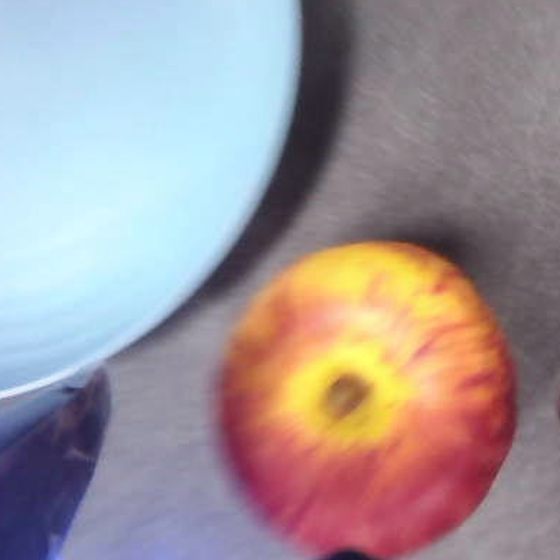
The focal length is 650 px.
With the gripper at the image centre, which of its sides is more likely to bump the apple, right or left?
Right
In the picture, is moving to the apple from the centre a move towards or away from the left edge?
Away from
